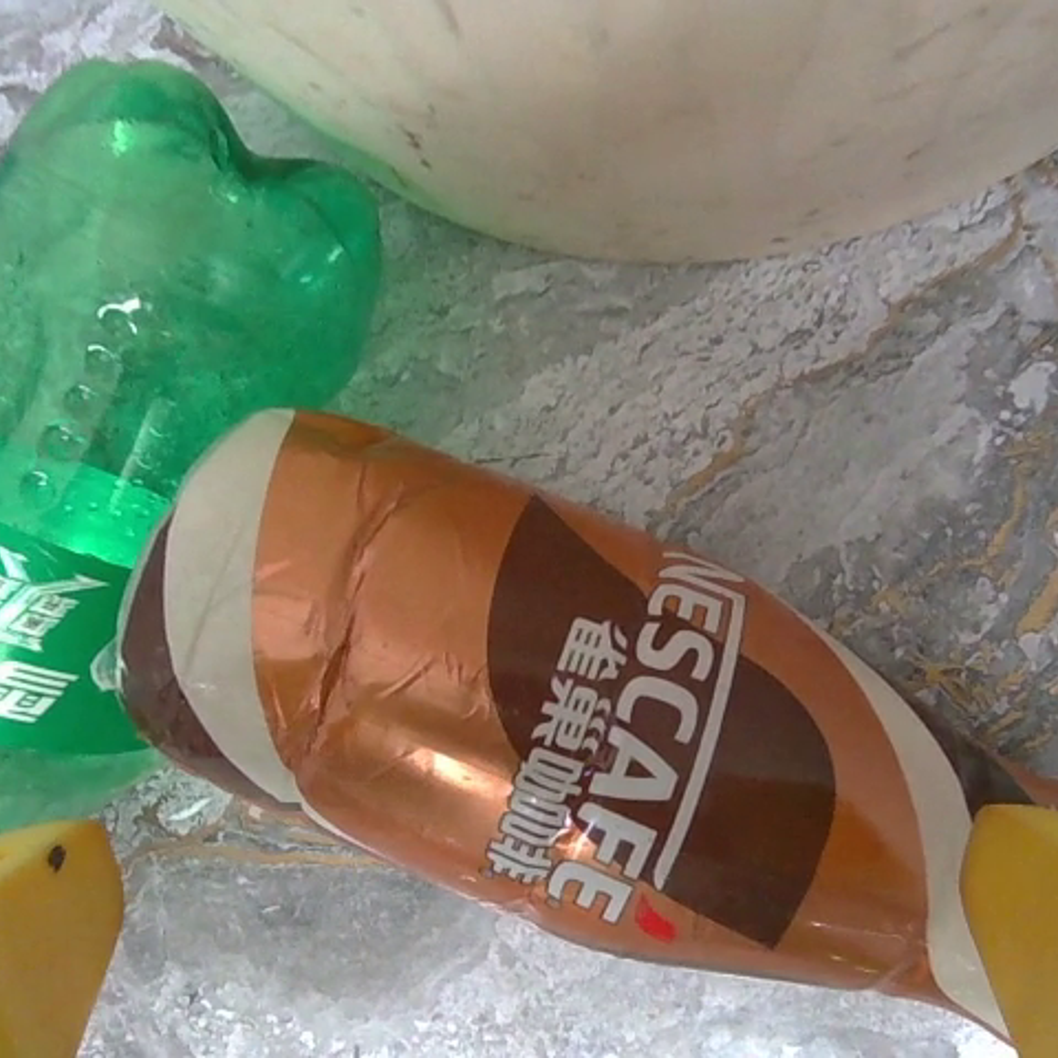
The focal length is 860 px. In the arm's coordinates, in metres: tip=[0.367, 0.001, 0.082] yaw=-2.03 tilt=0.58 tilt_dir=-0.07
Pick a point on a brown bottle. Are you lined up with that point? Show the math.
Brown bottle: pixel (525, 699)
Going straight down, the gripper lands at: (552, 843)
Error right in the image ≈ -0.002 m
Error up in the image ≈ 0.017 m
Image right, in the arm's axes = (cos(yaw), sin(yaw)) = (cos(-2.03), sin(-2.03)) = (-0.443, -0.896)
Image up, in the arm's axes = (-sin(yaw), cos(yaw)) = (0.896, -0.443)
Move = error right * image right + error up * image up = -0.002 * (-0.443, -0.896) + 0.017 * (0.896, -0.443) = (0.016, -0.006) m
New position = tip + move = (0.367, 0.001) + (0.016, -0.006) = (0.383, -0.005) m
Length of the move = sqrt(0.016^2 + (-0.006)^2) = 0.017 m
Lined up (within 0.02 m)? 0.017 < 0.02, so yes
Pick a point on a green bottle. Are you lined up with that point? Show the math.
Green bottle: pixel (179, 285)
Going straight down, the gripper lands at: (552, 843)
Error right in the image ≈ -0.050 m
Error up in the image ≈ 0.072 m
Image right, in the arm's axes = (cos(yaw), sin(yaw)) = (cos(-2.03), sin(-2.03)) = (-0.443, -0.896)
Image up, in the arm's axes = (-sin(yaw), cos(yaw)) = (0.896, -0.443)
Move = error right * image right + error up * image up = -0.050 * (-0.443, -0.896) + 0.072 * (0.896, -0.443) = (0.087, 0.013) m
New position = tip + move = (0.367, 0.001) + (0.087, 0.013) = (0.454, 0.014) m
Length of the move = sqrt(0.087^2 + 0.013^2) = 0.088 m
Lined up (within 0.02 m)? 0.088 >= 0.02, so no
